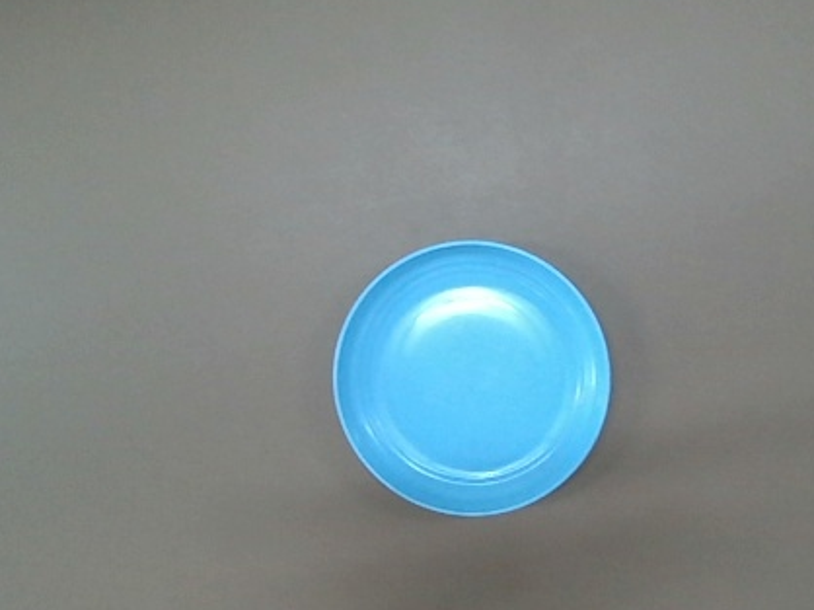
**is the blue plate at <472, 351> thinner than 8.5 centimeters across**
nope

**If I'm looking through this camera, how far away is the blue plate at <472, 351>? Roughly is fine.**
56 centimeters

